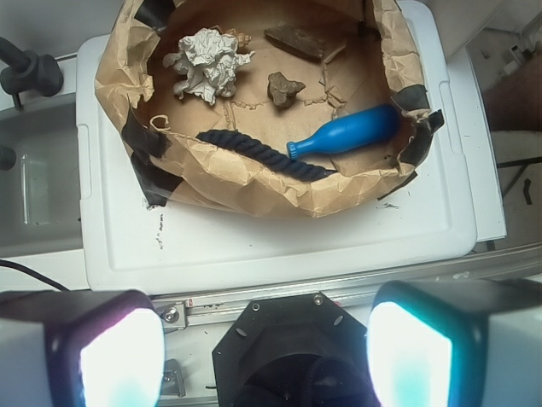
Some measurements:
Give a pixel on the white paper, and its distance along the optical axis in mm. If it isn't there, say n/a. -> (206, 64), 258 millimetres
Kindly provide the distance between the spot at pixel (199, 215) and the spot at pixel (349, 154). [mm] -> 166 millimetres
how far away is the spot at pixel (89, 127) from the camera in this shot
[mm] -> 294 millimetres
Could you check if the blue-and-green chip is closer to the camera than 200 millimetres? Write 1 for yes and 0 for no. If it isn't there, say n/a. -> n/a
